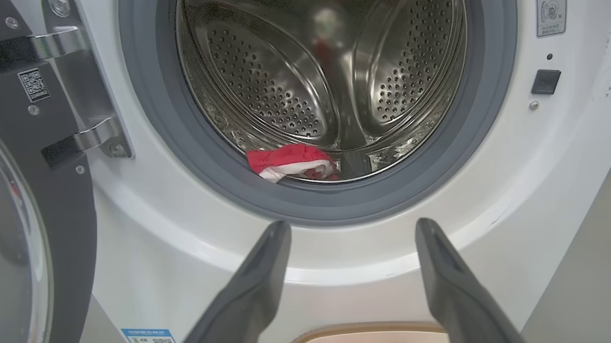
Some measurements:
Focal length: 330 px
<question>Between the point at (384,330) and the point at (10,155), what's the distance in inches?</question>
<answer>16.4</answer>
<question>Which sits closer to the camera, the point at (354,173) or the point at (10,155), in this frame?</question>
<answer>point at (10,155)</answer>
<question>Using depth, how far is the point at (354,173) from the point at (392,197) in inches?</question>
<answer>2.6</answer>
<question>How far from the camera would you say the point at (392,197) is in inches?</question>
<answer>13.4</answer>
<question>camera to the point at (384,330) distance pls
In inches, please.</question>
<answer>16.3</answer>
